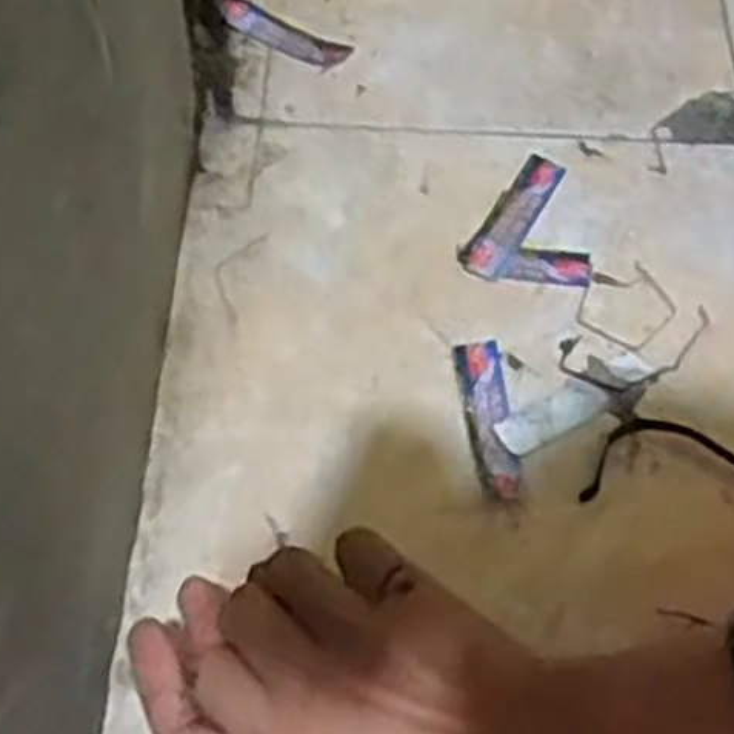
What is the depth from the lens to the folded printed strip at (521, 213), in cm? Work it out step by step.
Edges: (457, 260), (590, 260)
True span across the view ≈ 7.9 cm
Apparent span = 590 - 457 = 133 px
Focal length ≈ 1190 px
Distance from the camera = focal length * true span / apparent span = 1190 * 7.9 / 133 = 70.7 cm
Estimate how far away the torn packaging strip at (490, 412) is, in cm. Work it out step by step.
Edges: (475, 342), (503, 504)
True span across the view ≈ 8.6 cm
Apparent span = sqrt((503 - 475)^2 + (504 - 342)^2) = 164 px
Distance from the camera = focal length * true span / apparent span = 1190 * 8.6 / 164 = 62.4 cm
